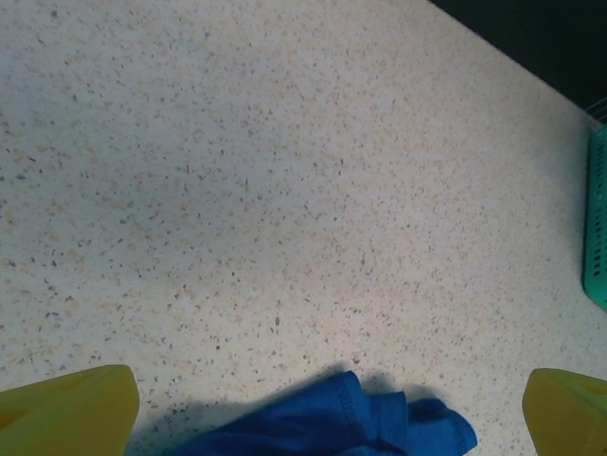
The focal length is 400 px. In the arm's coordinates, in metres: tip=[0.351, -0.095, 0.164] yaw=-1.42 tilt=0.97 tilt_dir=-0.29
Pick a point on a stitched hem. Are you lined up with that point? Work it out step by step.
Stitched hem: at (347, 400)
Going straight down, the gripper lands at: (184, 390)
Gap right in the picture ≈ 0.095 m
Gap up in the picture ≈ -0.004 m
Picture right, in the arm's axes = (cos(yaw), sin(yaw)) = (cos(-1.42), sin(-1.42)) = (0.150, -0.989)
Picture up, in the arm's axes = (-sin(yaw), cos(yaw)) = (0.989, 0.150)
Move = gap right · picture right + gap up · picture up = 0.095 · (0.150, -0.989) + (-0.004) · (0.989, 0.150) = (0.010, -0.095) m
New position = tip + move = (0.351, -0.095) + (0.010, -0.095) = (0.361, -0.190) m
Distance to move = √(0.010² + (-0.095)²) = 0.096 m
Lined up (within 0.02 m)? 0.096 ≥ 0.02, so no
